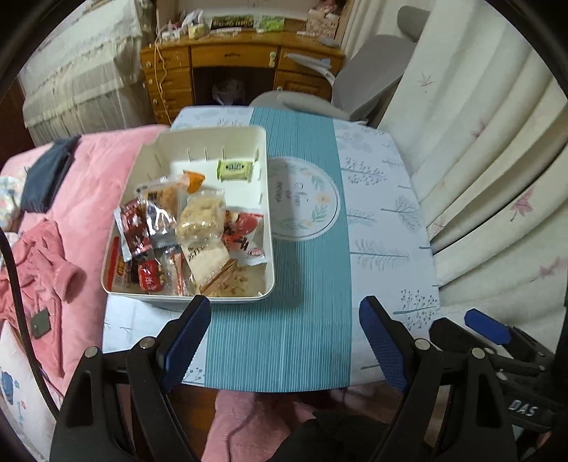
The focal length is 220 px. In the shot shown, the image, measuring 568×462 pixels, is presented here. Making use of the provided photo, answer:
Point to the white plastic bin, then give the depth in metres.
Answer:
(264, 177), 0.344 metres

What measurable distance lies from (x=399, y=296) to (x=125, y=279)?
1.521 feet

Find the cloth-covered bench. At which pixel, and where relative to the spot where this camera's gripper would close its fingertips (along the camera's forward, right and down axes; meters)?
(312, 320), offset (0.199, 0.047, 0.089)

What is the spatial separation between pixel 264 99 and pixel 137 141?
0.619 meters

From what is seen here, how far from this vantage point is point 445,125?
1.212 ft

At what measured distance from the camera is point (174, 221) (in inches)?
11.17

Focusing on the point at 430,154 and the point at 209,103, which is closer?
the point at 430,154

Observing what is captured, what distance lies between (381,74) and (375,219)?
0.534 metres

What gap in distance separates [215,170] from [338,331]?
1.254 feet

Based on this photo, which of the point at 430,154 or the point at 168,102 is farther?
the point at 168,102

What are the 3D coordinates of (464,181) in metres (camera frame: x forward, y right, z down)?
(0.304, 0.353, -0.117)

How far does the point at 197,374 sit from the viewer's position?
0.269m

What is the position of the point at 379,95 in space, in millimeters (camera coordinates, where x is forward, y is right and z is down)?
(529, 304, -460)

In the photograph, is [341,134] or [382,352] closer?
[382,352]

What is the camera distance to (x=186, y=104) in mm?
1091

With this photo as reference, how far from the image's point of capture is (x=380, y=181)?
18.88 inches

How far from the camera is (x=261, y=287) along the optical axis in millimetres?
321

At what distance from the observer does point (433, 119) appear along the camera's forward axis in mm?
399

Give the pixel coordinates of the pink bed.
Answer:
[99,170]

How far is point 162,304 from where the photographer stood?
0.301 m
